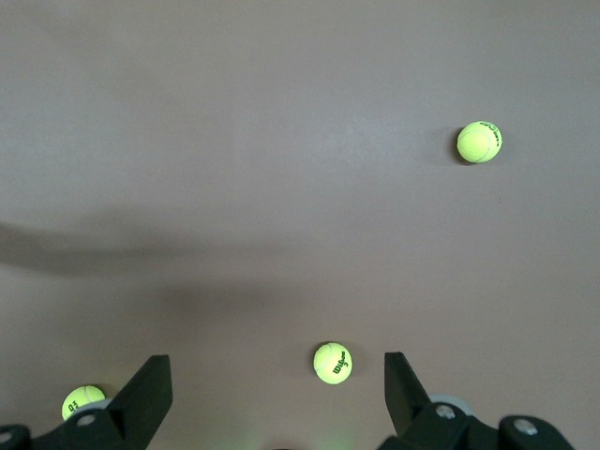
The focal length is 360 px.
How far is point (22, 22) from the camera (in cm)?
60.6
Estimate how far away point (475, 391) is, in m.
0.681
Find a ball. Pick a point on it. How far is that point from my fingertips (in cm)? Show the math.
Where the fingertips would meet: at (278, 358), depth ≈ 16.4 cm
Ball: at (480, 138), depth ≈ 57.2 cm
Forward = object depth − fingertip depth = 57.2 − 16.4 = 40.8 cm
Right of the fingertips ≈ 29.3 cm
Down from the fingertips ≈ -20.0 cm
Total distance = √(forward² + right² + down²) = √(40.8² + 29.3² + (-20.0)²) = 54.1 cm
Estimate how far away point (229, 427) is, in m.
0.698
